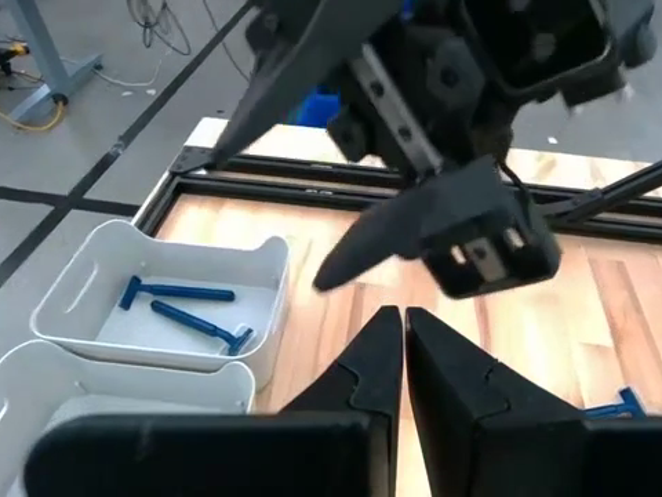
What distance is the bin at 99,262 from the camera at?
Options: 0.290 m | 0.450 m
0.450 m
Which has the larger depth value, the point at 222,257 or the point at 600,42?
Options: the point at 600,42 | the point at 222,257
the point at 222,257
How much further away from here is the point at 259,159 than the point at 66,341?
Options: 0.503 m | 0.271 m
0.271 m
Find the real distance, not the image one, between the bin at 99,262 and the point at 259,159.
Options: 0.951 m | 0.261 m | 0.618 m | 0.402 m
0.261 m
